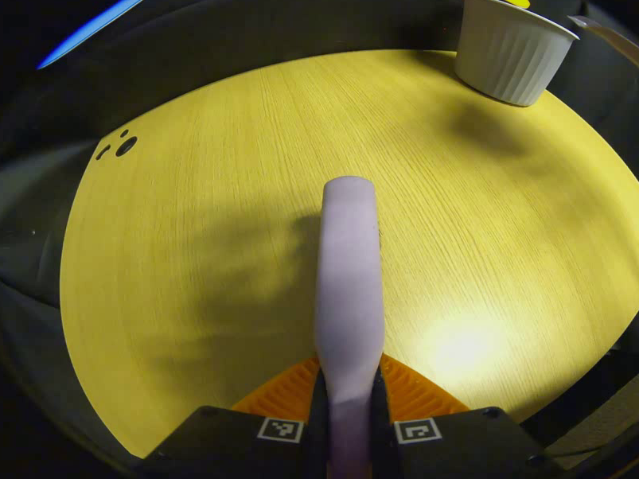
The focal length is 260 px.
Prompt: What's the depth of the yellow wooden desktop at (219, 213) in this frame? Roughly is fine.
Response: 23 centimetres or so.

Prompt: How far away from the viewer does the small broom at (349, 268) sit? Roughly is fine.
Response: It's about 11 centimetres away.

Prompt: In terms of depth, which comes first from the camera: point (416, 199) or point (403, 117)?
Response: I'd say point (416, 199).

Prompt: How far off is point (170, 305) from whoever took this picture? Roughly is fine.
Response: It's roughly 21 centimetres from the lens.

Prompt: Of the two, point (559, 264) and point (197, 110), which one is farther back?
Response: Point (197, 110) is the more distant one.

